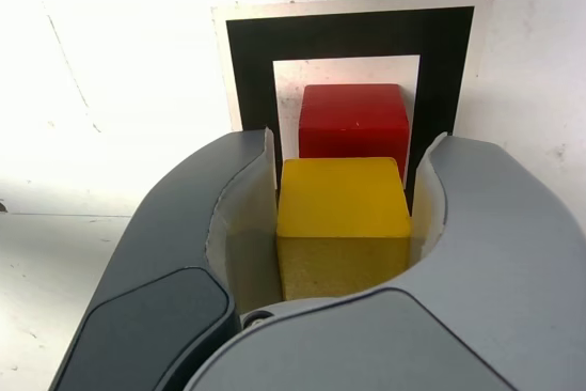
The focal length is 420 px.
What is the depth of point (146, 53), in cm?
18.6
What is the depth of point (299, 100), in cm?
19.0
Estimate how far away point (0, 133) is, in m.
0.224
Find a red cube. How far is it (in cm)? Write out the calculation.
Position in the image: (347, 121)
Edges: (300, 116), (409, 132)
Apparent size = √((409 − 300)² + (132 − 116)²) = 110 px
True size ≈ 4.1 cm
Distance = focal length × true size ÷ apparent size = 420 × 4.1 ÷ 110 = 15.7 cm
